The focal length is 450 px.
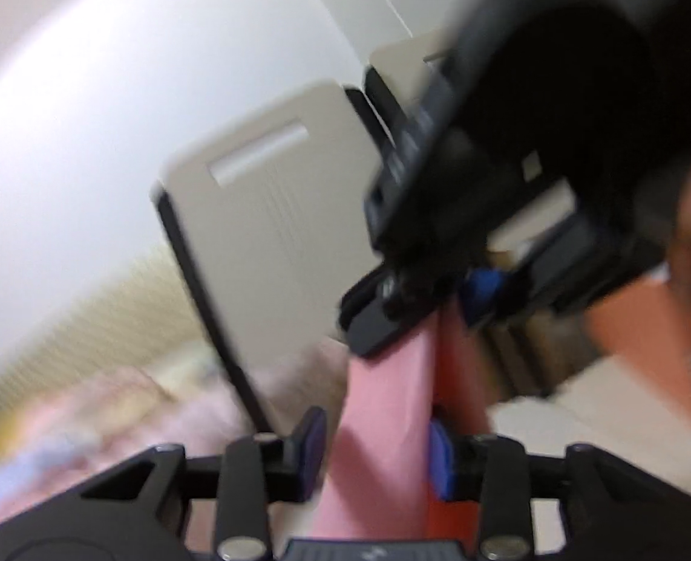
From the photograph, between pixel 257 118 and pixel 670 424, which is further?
pixel 257 118

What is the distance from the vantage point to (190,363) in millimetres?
965

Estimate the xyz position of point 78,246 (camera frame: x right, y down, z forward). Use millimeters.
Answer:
(-1089, -157, 1595)

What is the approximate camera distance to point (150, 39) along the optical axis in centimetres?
157.9

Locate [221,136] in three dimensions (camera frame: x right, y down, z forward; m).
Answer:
(-0.185, -0.216, 0.626)

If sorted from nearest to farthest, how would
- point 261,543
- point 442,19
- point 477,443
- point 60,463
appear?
1. point 261,543
2. point 477,443
3. point 60,463
4. point 442,19

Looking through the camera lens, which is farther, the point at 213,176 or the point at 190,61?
the point at 190,61

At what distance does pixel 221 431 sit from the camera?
0.56m

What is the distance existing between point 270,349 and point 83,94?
1.77 m

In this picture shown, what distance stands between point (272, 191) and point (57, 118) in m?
1.73

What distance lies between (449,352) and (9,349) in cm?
213.4

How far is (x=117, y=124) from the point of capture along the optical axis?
159.1 cm

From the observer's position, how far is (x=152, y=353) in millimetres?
1430

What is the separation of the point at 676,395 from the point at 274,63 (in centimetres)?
159.1

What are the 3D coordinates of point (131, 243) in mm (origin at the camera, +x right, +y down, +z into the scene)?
(-810, -151, 1558)

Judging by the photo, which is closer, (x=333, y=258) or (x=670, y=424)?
(x=670, y=424)

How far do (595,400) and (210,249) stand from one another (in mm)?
525

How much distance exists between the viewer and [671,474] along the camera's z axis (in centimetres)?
23.4

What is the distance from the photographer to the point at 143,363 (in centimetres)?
143.1

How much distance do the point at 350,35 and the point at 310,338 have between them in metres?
1.29

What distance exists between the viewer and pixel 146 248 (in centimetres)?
154.4

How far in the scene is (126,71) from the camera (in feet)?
5.23

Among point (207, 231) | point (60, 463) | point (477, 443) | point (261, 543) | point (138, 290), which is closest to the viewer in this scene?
point (261, 543)
